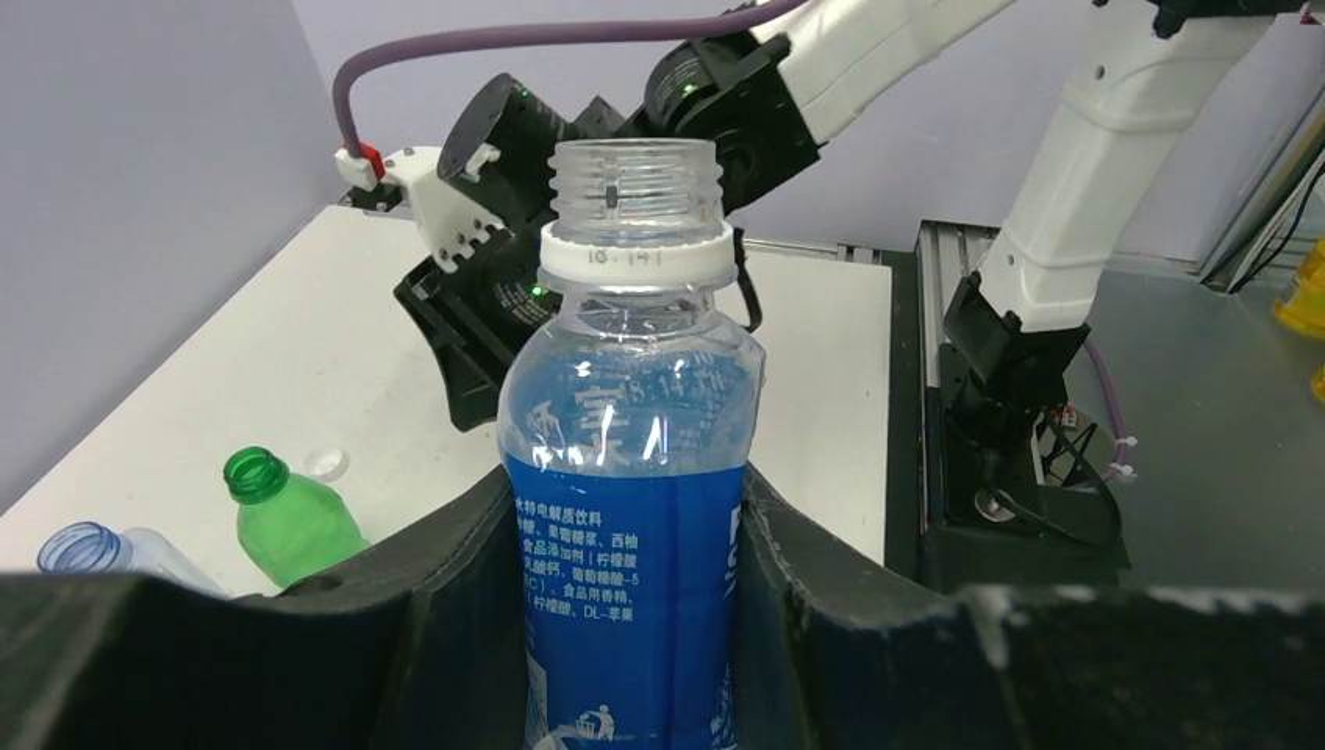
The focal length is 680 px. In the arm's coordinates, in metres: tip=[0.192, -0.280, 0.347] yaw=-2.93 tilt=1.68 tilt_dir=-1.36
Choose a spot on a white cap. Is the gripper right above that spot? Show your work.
White cap: at (591, 264)
Spot straight below the gripper: (635, 460)
Offset right in the image ≈ -0.003 m
Offset up in the image ≈ -0.010 m (as if seen from straight overhead; perspective puts the point's pixel above the landing spot)
Image right, in the arm's axes = (cos(yaw), sin(yaw)) = (cos(-2.93), sin(-2.93)) = (-0.978, -0.210)
Image up, in the arm's axes = (-sin(yaw), cos(yaw)) = (0.210, -0.978)
Move = offset right × image right + offset up × image up = -0.003 × (-0.978, -0.210) + (-0.010) × (0.210, -0.978) = (0.001, 0.010) m
Target = tip + move = (0.192, -0.280) + (0.001, 0.010) = (0.193, -0.270) m
Length of the move = √(0.001² + 0.010²) = 0.010 m
Lined up (within 0.02 m)? 0.010 < 0.02, so yes
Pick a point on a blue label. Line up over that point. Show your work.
Blue label: at (627, 539)
Spot straight below the gripper: (635, 460)
Offset right in the image ≈ 0.002 m
Offset up in the image ≈ -0.040 m
Image right, in the arm's axes = (cos(yaw), sin(yaw)) = (cos(-2.93), sin(-2.93)) = (-0.978, -0.210)
Image up, in the arm's axes = (-sin(yaw), cos(yaw)) = (0.210, -0.978)
Move = offset right × image right + offset up × image up = 0.002 × (-0.978, -0.210) + (-0.040) × (0.210, -0.978) = (-0.010, 0.039) m
Target = tip + move = (0.192, -0.280) + (-0.010, 0.039) = (0.182, -0.241) m
Length of the move = √((-0.010)² + 0.039²) = 0.040 m
Lined up before the move (within 0.02 m)? 0.040 ≥ 0.02, so no
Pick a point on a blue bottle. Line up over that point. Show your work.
Blue bottle: at (636, 374)
Spot straight below the gripper: (635, 460)
Offset right in the image ≈ 0.004 m
Offset up in the image ≈ -0.021 m (as if seen from straight overhead; perspective puts the point's pixel above the landing spot)
Image right, in the arm's axes = (cos(yaw), sin(yaw)) = (cos(-2.93), sin(-2.93)) = (-0.978, -0.210)
Image up, in the arm's axes = (-sin(yaw), cos(yaw)) = (0.210, -0.978)
Move = offset right × image right + offset up × image up = 0.004 × (-0.978, -0.210) + (-0.021) × (0.210, -0.978) = (-0.008, 0.020) m
Target = tip + move = (0.192, -0.280) + (-0.008, 0.020) = (0.184, -0.260) m
Length of the move = √((-0.008)² + 0.020²) = 0.022 m
Lined up before the move (within 0.02 m)? 0.022 ≥ 0.02, so no
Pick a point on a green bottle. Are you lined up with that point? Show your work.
Green bottle: at (300, 538)
Spot straight below the gripper: (635, 460)
Offset right in the image ≈ -0.220 m
Offset up in the image ≈ 0.125 m (as if seen from straight overhead; perspective puts the point's pixel below the landing spot)
Image right, in the arm's axes = (cos(yaw), sin(yaw)) = (cos(-2.93), sin(-2.93)) = (-0.978, -0.210)
Image up, in the arm's axes = (-sin(yaw), cos(yaw)) = (0.210, -0.978)
Move = offset right × image right + offset up × image up = -0.220 × (-0.978, -0.210) + 0.125 × (0.210, -0.978) = (0.241, -0.076) m
Target = tip + move = (0.192, -0.280) + (0.241, -0.076) = (0.433, -0.356) m
Length of the move = √(0.241² + (-0.076)²) = 0.253 m
Lined up (within 0.02 m)? 0.253 ≥ 0.02, so no
